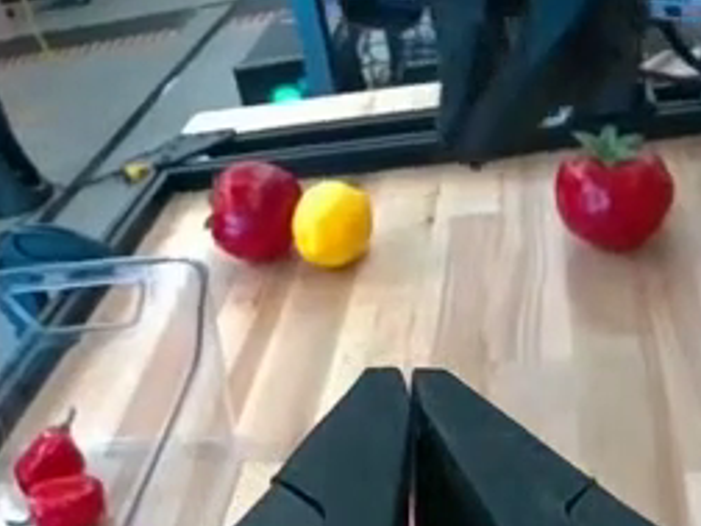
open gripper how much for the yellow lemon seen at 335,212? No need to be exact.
5 centimeters
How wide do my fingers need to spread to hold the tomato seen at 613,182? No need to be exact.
7 centimeters
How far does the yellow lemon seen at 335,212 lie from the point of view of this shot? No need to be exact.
59 centimeters
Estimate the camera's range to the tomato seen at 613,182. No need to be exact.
52 centimeters
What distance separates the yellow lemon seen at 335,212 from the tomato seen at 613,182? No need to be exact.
17 centimeters
